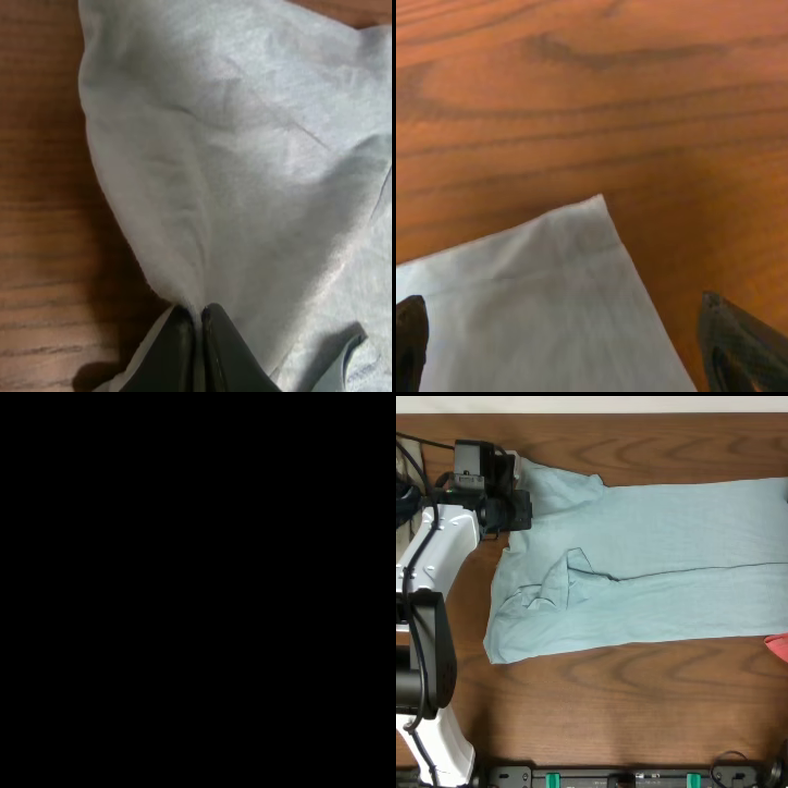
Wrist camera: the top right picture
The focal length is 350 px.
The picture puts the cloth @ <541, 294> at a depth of 128 millimetres.
